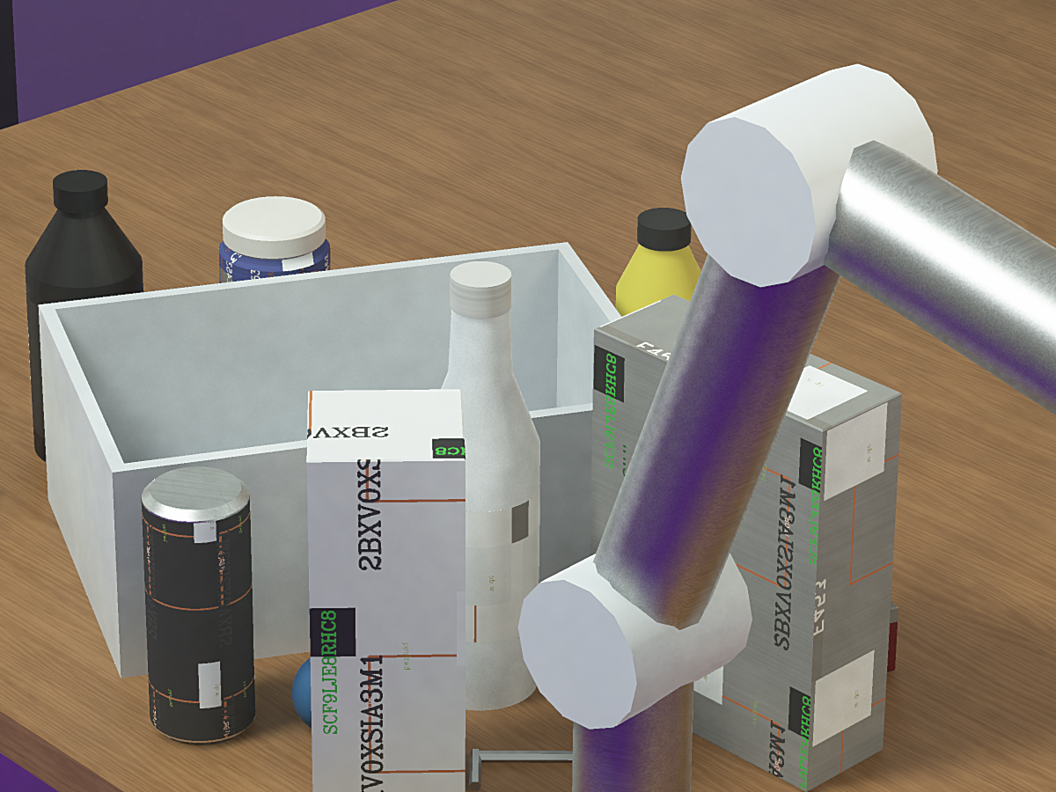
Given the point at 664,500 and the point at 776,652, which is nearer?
the point at 664,500

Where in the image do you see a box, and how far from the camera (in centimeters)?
[387,590], 194.8 centimeters

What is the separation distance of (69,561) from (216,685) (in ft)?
0.70

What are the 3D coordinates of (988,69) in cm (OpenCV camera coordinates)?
(31.8, -22.6, 287.3)

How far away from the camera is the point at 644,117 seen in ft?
9.16

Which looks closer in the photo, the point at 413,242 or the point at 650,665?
the point at 650,665

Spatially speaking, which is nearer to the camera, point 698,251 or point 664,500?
point 664,500

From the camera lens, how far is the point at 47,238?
2.30 m

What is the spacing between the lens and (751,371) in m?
1.73

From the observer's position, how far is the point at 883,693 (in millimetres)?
2064

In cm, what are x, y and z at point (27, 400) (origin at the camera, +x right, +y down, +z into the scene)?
(-29.0, 0.3, 241.4)

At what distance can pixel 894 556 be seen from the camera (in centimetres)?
225.8

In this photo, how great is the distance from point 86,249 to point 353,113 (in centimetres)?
53.3

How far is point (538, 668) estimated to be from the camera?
1.86 metres

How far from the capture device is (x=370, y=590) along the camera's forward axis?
6.389 feet

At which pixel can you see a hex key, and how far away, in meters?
(511, 759), 2.065 meters

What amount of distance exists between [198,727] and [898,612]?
36.4 cm

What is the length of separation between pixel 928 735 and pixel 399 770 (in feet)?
0.93

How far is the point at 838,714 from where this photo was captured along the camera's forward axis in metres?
2.04
